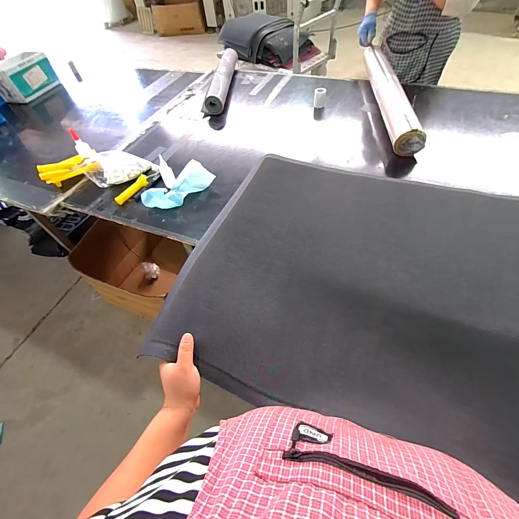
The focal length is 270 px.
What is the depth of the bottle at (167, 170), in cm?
90.7
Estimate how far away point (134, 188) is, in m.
0.93
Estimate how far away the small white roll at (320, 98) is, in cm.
121.5
